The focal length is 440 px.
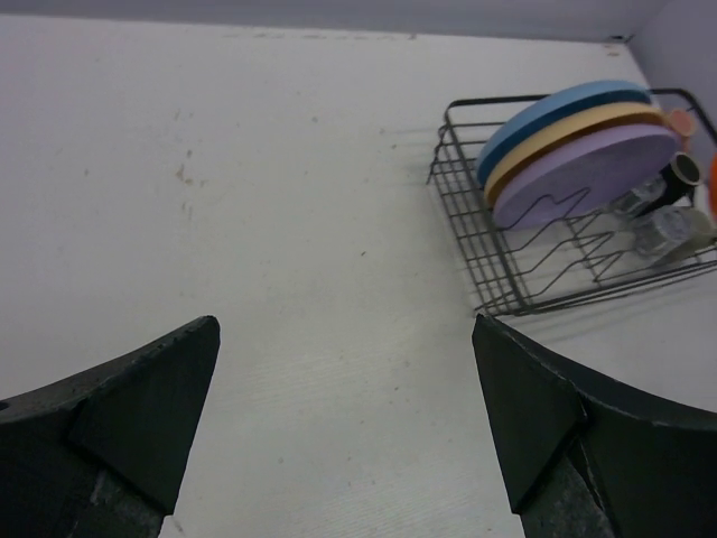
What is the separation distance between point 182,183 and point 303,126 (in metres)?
0.165

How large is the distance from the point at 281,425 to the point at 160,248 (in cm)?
21.7

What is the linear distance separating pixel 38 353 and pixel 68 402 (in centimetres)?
39.3

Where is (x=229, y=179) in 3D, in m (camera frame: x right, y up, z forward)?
(-0.155, 0.105, 0.493)

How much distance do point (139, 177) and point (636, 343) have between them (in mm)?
631

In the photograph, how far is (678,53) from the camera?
30.42 inches

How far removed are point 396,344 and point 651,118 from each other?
33.2cm

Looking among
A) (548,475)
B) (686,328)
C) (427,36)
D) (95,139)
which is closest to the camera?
(548,475)

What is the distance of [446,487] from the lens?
17.06 inches

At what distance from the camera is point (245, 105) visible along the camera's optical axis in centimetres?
53.4

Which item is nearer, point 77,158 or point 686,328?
point 77,158

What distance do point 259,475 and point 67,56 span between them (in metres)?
0.509

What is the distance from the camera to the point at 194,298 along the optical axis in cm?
43.7

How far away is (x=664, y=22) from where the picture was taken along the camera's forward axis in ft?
2.591

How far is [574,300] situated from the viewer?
548 millimetres

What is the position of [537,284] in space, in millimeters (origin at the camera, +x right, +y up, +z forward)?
(217, -14, 551)

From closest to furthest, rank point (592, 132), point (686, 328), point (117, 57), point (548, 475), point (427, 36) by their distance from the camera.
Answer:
point (548, 475)
point (592, 132)
point (117, 57)
point (686, 328)
point (427, 36)

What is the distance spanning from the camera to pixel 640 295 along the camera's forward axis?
58.8 centimetres

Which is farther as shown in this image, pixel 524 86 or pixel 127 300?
pixel 524 86

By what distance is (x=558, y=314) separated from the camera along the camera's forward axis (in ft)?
1.780

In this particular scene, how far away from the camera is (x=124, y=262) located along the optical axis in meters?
0.432

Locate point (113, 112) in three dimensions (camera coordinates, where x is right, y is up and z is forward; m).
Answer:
(-0.284, 0.180, 0.487)

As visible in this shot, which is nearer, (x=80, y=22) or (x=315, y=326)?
(x=315, y=326)
